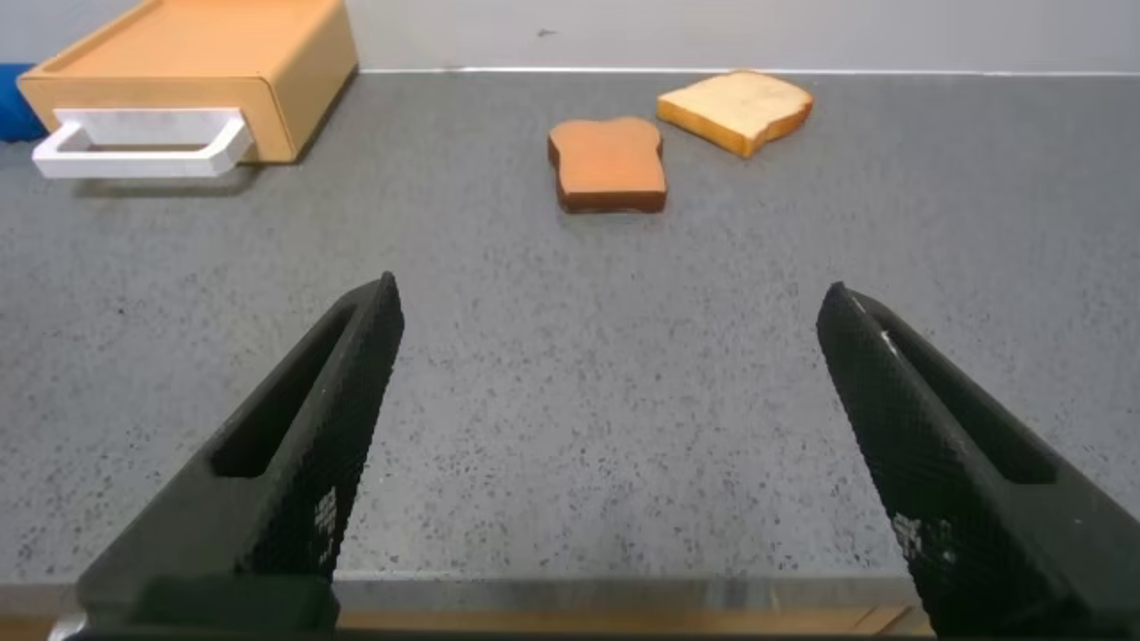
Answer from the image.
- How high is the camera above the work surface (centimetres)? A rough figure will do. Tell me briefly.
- The camera is at 26 centimeters.
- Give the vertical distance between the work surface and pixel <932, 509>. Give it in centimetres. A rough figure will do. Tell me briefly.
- It's 18 centimeters up.
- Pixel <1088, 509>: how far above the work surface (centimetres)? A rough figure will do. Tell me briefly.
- It's 19 centimeters up.
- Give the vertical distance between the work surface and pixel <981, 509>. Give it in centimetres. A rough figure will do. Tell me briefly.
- Its height is 19 centimeters.
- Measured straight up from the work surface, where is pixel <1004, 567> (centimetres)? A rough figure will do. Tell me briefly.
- Its height is 19 centimeters.
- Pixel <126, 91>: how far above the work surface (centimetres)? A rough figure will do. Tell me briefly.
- Its height is 7 centimeters.
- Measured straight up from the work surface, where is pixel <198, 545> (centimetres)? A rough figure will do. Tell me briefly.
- It's 20 centimeters up.
